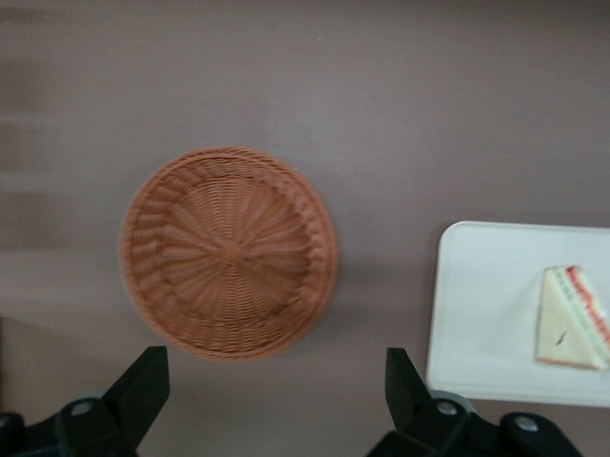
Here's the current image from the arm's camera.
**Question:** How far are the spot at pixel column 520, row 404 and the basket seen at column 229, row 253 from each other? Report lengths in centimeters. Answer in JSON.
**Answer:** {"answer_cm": 49.5}

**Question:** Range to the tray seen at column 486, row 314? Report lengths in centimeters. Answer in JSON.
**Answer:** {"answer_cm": 54.3}

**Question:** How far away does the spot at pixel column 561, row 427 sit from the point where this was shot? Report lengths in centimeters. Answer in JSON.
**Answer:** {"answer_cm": 56.0}

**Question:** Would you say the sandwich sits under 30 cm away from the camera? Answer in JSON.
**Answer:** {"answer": false}

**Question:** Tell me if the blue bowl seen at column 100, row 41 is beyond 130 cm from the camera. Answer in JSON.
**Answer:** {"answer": null}

